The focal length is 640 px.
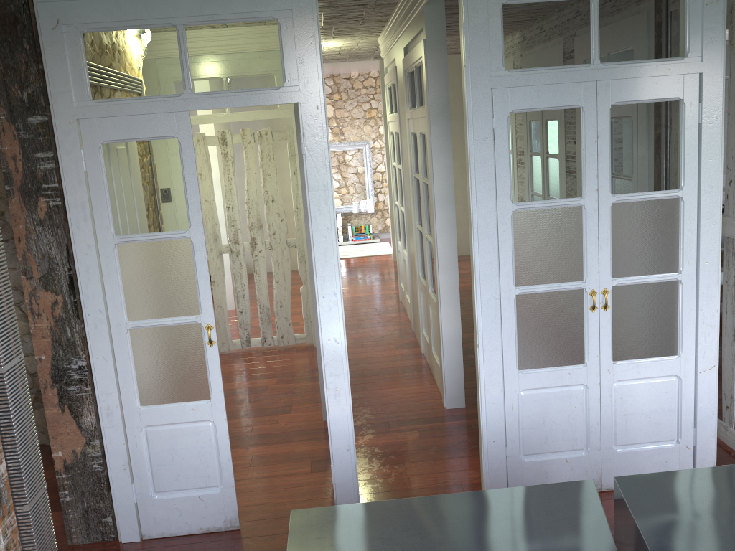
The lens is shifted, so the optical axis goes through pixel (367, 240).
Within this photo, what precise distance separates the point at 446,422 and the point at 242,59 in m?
2.78

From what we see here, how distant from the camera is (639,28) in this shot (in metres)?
3.06

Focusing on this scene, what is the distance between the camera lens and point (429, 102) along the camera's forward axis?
13.8 feet

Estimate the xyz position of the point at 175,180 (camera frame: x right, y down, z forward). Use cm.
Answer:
(-92, -29, 305)

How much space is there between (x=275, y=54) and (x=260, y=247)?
3214 mm

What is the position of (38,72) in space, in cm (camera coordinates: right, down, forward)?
(-152, -77, 293)

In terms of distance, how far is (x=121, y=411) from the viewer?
322cm

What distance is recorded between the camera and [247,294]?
19.9 feet

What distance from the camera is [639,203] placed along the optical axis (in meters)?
3.20

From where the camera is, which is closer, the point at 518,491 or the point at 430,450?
the point at 518,491

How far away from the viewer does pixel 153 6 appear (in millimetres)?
2885

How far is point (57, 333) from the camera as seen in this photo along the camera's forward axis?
314 cm

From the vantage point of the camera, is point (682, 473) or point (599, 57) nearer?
point (682, 473)

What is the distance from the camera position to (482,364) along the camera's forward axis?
10.8ft

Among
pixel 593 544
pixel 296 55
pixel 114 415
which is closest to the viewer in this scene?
pixel 593 544

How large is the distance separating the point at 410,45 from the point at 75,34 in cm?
281

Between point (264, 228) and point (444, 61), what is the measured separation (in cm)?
580

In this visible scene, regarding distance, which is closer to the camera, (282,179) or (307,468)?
(307,468)

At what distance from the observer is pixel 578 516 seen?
2.21 metres

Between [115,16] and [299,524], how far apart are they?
7.55 ft

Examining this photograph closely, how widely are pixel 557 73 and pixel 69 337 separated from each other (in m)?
2.71

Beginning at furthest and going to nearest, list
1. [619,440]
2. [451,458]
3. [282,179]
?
[282,179], [451,458], [619,440]

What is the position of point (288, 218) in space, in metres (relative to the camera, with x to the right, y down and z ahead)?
(-1.19, -0.32, 9.50)
